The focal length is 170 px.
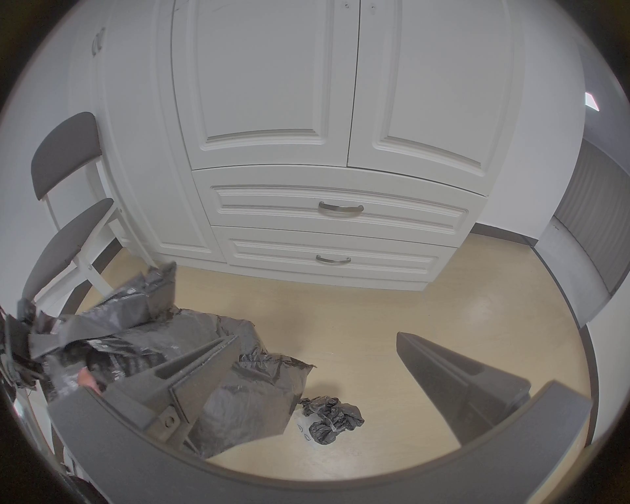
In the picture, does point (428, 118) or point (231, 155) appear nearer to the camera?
point (428, 118)

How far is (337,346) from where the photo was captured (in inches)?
19.28

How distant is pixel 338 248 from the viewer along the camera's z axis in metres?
0.509

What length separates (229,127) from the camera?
0.292 metres

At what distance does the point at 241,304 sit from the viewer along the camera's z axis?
58.4 centimetres

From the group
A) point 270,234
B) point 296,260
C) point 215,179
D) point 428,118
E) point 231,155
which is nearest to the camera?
point 428,118

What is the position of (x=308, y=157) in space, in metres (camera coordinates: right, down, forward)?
(-0.013, -0.203, 0.334)

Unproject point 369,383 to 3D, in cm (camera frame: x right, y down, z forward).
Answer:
(16.0, 38.0, 40.5)

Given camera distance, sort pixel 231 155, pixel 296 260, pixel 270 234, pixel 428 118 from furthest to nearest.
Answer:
1. pixel 296 260
2. pixel 270 234
3. pixel 231 155
4. pixel 428 118

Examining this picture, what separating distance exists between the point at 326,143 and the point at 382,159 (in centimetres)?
12.3

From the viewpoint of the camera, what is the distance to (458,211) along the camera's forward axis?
365mm

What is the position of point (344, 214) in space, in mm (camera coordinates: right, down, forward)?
(75, -96, 424)

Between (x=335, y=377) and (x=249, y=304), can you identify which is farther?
(x=249, y=304)

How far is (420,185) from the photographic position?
34.0 centimetres

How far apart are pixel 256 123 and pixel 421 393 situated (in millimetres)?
824

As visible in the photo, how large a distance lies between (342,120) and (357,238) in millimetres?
298

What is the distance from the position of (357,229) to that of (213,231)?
455mm

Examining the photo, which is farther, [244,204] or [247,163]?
[244,204]

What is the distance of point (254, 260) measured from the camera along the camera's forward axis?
0.581 meters

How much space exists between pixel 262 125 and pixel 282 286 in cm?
53.2

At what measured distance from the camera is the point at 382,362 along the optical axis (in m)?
0.448

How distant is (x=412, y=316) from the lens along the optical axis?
559 mm

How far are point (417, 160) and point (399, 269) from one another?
355 mm
